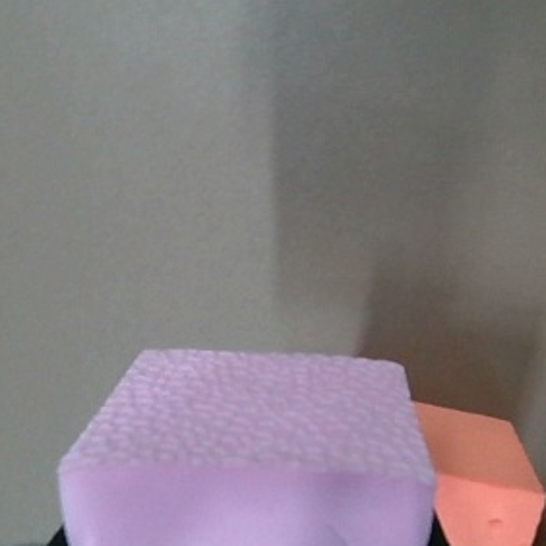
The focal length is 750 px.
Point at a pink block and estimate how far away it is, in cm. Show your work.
Location: (248, 494)
Edges: (66, 528), (428, 528)
Apparent size = 428 − 66 = 362 px
Physical size ≈ 5.7 cm
Depth = focal length × physical size ÷ apparent size = 750 × 5.7 ÷ 362 = 11.8 cm
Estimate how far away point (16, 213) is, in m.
0.27
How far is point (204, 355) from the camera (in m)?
0.16
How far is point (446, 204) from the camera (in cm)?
25.9
